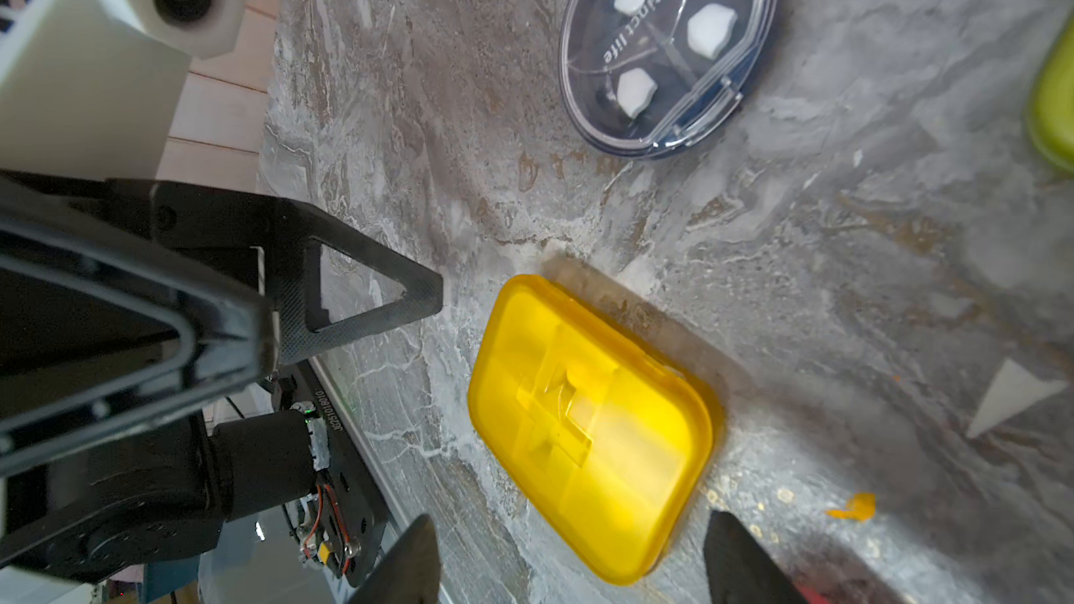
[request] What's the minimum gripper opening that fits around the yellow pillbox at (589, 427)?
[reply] 0.097 m
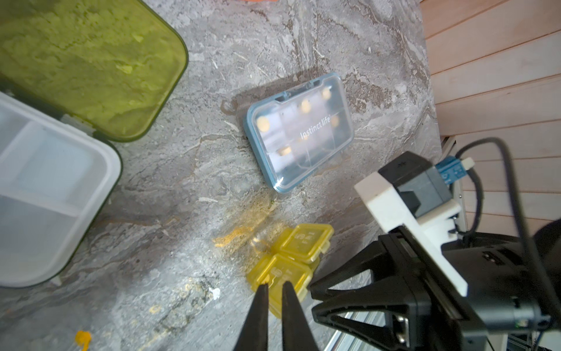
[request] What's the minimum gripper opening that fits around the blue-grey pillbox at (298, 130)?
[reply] 0.064 m
